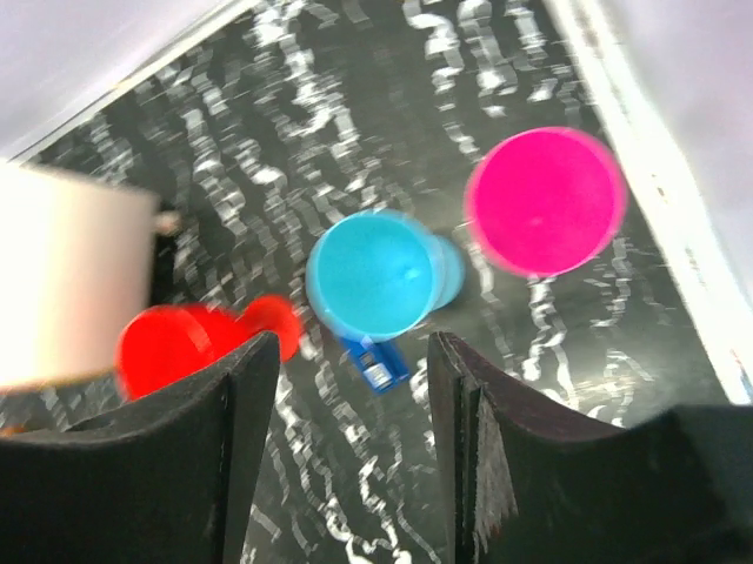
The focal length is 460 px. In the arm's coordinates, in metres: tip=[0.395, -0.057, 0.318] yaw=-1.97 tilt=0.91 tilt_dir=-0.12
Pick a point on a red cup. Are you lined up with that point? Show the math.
Red cup: pixel (171, 341)
Where the gripper would land, going straight down: (466, 299)
Gap right in the image ≈ -0.229 m
Gap up in the image ≈ -0.034 m
Image right, in the arm's axes = (cos(yaw), sin(yaw)) = (cos(-1.97), sin(-1.97)) = (-0.389, -0.921)
Image up, in the arm's axes = (-sin(yaw), cos(yaw)) = (0.921, -0.389)
Move = gap right * image right + gap up * image up = -0.229 * (-0.389, -0.921) + (-0.034) * (0.921, -0.389) = (0.058, 0.224) m
New position = tip + move = (0.395, -0.057) + (0.058, 0.224) = (0.453, 0.167) m
Length of the move = sqrt(0.058^2 + 0.224^2) = 0.231 m
Lined up (within 0.02 m)? 0.231 >= 0.02, so no
